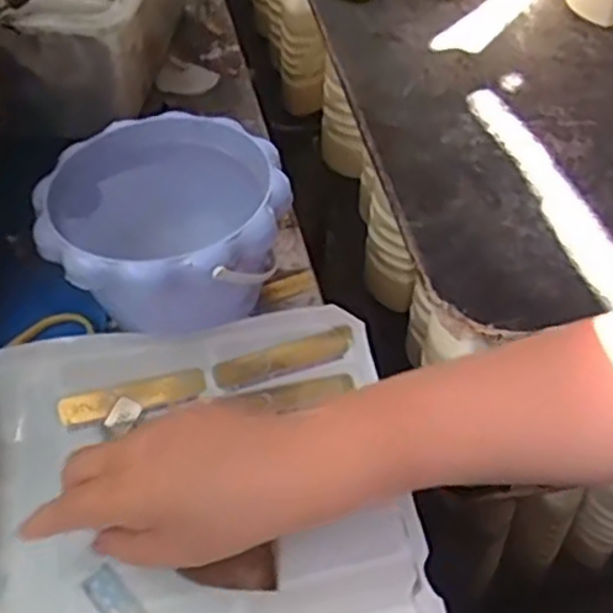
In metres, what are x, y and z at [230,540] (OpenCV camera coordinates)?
(-0.038, 0.119, 0.403)

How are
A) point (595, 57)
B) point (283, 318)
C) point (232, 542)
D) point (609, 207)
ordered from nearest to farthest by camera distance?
point (232, 542), point (283, 318), point (609, 207), point (595, 57)

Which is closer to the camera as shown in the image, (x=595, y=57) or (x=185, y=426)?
(x=185, y=426)

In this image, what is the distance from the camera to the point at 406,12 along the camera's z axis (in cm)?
83.4

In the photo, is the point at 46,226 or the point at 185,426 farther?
the point at 46,226

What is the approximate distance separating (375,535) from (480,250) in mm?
236

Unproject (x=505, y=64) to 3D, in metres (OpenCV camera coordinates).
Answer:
(0.212, -0.257, 0.793)

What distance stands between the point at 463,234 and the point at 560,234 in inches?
3.07

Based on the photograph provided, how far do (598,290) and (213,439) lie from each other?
31.6 centimetres

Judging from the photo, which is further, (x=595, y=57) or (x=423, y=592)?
(x=595, y=57)

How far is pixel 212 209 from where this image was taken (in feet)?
1.88

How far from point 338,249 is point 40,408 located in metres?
0.67

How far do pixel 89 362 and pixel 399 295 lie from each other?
0.43 m

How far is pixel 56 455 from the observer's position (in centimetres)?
50.8

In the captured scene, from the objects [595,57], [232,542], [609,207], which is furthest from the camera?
[595,57]

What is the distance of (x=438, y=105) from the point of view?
0.70 meters

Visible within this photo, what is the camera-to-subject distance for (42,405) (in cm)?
52.2

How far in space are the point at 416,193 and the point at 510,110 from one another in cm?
15.2

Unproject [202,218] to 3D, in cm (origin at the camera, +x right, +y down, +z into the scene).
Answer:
(-7.6, -6.6, 57.9)

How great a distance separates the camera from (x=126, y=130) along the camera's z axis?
561mm

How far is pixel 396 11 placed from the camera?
0.83 meters

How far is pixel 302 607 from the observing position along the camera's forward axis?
0.44 meters

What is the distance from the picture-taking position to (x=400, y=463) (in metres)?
0.40
